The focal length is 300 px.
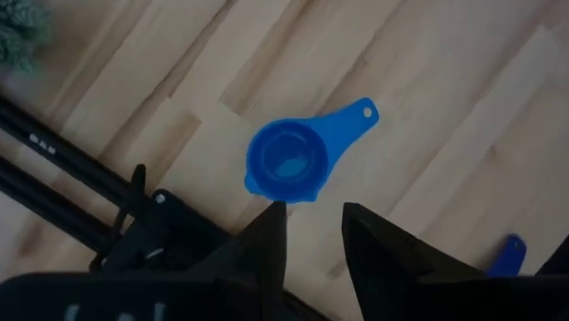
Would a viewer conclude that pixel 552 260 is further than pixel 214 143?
Yes

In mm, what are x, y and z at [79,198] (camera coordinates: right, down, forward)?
(-221, 42, 329)

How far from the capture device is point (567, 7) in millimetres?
325

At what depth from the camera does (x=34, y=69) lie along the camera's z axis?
315 mm

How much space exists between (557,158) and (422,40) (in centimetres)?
21.5

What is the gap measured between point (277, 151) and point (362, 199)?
11.2 centimetres

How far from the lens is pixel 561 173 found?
0.348 m

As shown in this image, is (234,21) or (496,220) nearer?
(234,21)

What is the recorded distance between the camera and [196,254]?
31.7 centimetres

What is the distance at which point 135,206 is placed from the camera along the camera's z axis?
1.027ft

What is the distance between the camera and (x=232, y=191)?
33.8 cm

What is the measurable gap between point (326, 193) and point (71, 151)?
272 mm

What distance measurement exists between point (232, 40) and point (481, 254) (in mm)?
381

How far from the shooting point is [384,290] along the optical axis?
71 mm

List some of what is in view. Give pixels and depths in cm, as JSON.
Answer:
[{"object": "blue cup", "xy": [293, 160], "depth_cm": 33.1}]

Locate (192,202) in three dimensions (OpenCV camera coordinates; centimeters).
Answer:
(-10.3, 4.7, 33.8)

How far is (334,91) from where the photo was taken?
32.9cm
